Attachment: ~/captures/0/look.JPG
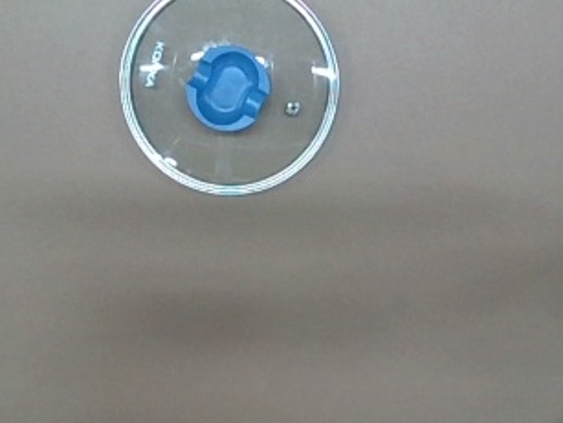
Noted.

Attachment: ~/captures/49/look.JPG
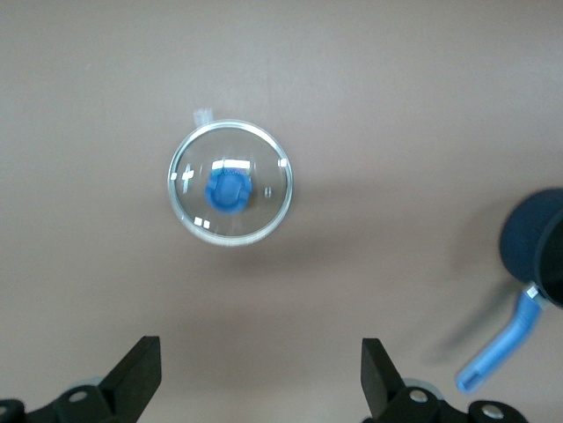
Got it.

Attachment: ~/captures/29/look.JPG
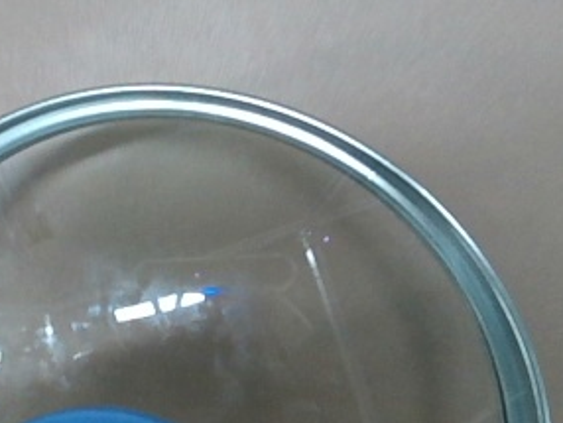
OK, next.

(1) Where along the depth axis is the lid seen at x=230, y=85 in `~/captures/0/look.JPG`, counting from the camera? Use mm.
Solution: The photo places the lid seen at x=230, y=85 in `~/captures/0/look.JPG` at a depth of 522 mm.
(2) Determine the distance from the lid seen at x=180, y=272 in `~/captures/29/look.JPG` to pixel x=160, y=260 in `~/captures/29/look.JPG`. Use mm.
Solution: The distance of the lid seen at x=180, y=272 in `~/captures/29/look.JPG` from pixel x=160, y=260 in `~/captures/29/look.JPG` is about 6 mm.
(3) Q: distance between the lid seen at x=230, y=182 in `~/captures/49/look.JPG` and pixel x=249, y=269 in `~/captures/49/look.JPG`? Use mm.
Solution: Measured point to point, the lid seen at x=230, y=182 in `~/captures/49/look.JPG` and pixel x=249, y=269 in `~/captures/49/look.JPG` are 143 mm apart.
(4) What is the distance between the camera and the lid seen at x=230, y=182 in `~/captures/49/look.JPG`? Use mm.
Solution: Along the camera's viewing axis, the lid seen at x=230, y=182 in `~/captures/49/look.JPG` is 436 mm out.
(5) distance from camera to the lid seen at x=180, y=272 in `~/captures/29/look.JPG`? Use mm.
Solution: The estimated depth of the lid seen at x=180, y=272 in `~/captures/29/look.JPG` from the camera is 209 mm.
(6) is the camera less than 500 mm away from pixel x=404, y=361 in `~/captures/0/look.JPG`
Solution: No
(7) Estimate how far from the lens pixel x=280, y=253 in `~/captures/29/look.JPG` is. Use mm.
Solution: The camera sees pixel x=280, y=253 in `~/captures/29/look.JPG` at a depth of 211 mm.
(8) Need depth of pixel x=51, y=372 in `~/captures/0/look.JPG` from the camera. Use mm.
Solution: Looking through the camera, pixel x=51, y=372 in `~/captures/0/look.JPG` is about 612 mm away.
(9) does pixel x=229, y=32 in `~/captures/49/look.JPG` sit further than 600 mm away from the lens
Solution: No
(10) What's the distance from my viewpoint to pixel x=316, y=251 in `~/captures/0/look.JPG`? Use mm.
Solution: From the lens, pixel x=316, y=251 in `~/captures/0/look.JPG` is about 595 mm away.
